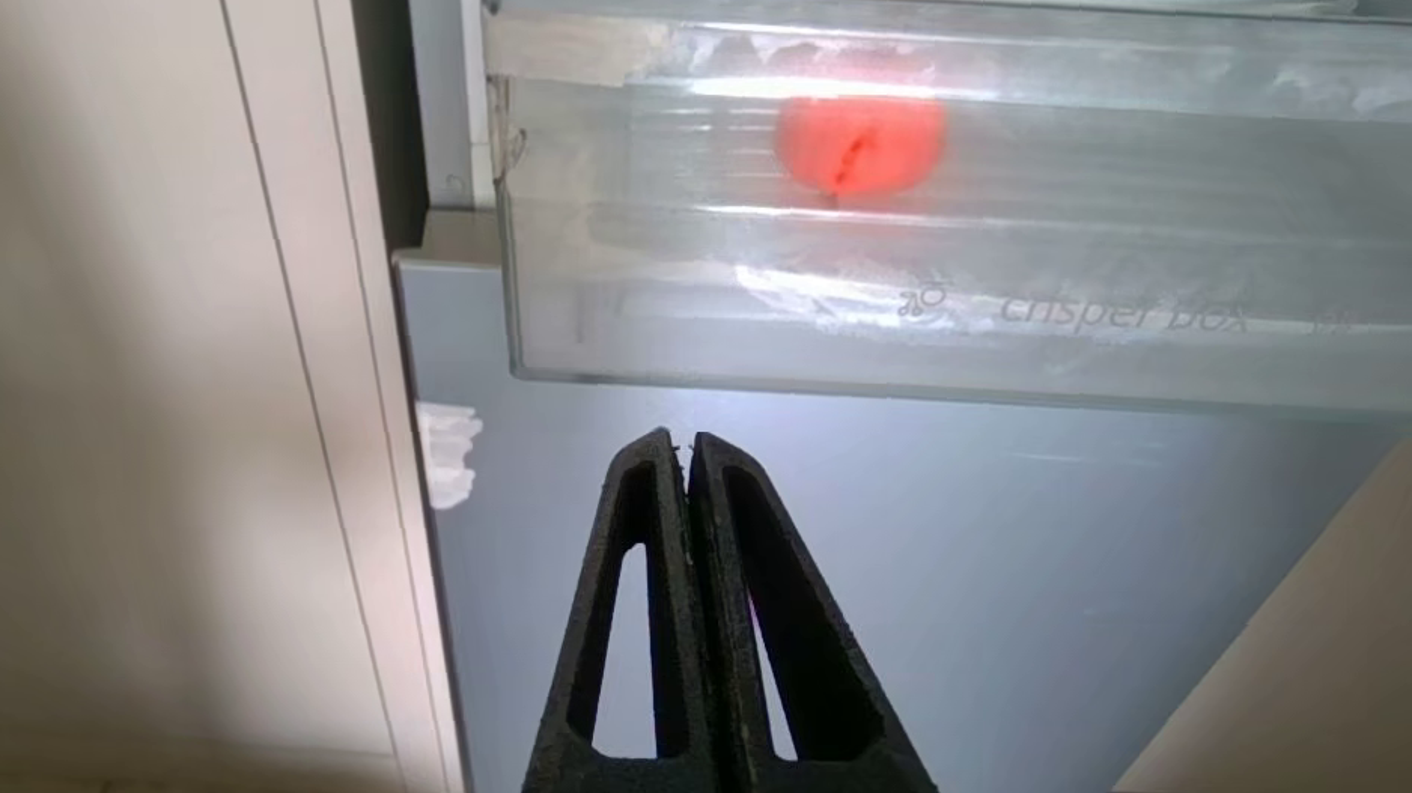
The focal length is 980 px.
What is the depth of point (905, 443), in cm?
61.1
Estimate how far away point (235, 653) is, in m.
0.95
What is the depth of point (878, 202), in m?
0.33
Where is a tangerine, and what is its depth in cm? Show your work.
Pixel: (860, 143)
Endpoints: (860, 97), (860, 200)
Size in the image = 200 − 97 = 103 px
Actual size ≈ 3.4 cm
Distance from the camera = focal length × actual size / size in the image = 980 × 3.4 / 103 = 32.3 cm
